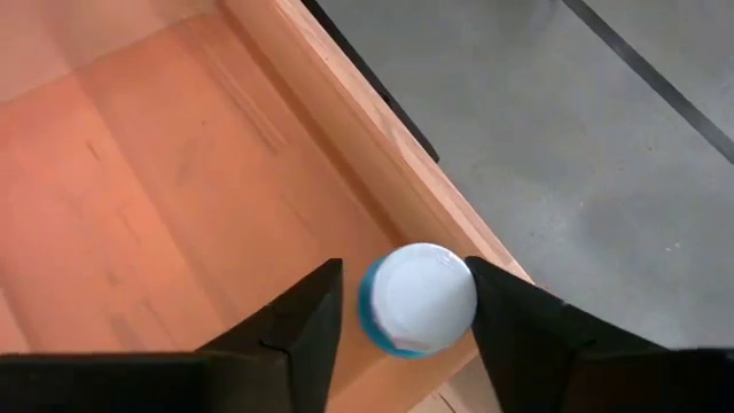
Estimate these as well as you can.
Operator: In a straight line, how far is the white cap from the fingertips? I need it in centimetres.
Robot: 1.9
